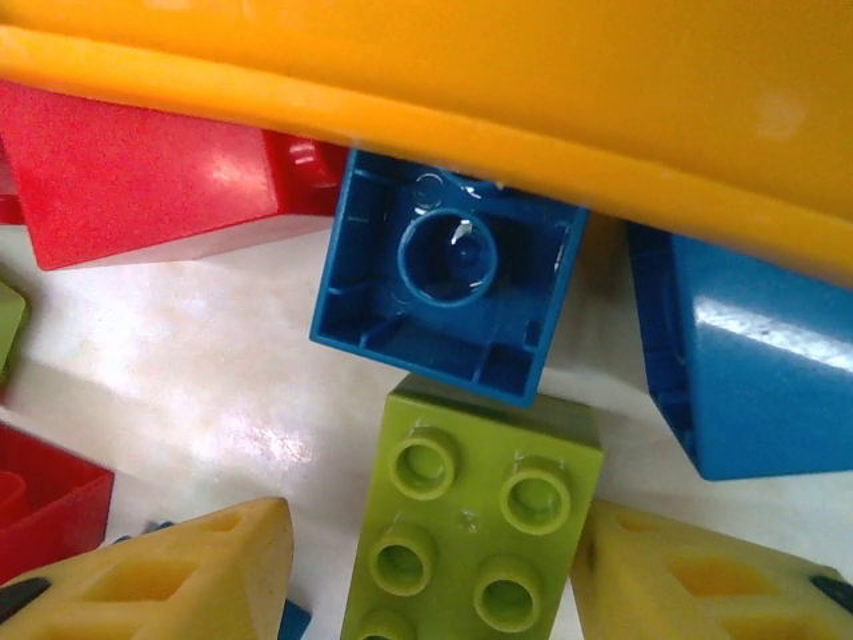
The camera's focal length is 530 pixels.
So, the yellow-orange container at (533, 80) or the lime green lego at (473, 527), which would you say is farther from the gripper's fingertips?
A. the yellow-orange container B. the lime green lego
A
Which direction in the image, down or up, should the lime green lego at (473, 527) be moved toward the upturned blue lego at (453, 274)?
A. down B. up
B
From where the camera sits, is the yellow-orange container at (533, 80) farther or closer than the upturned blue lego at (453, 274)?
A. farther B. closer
B
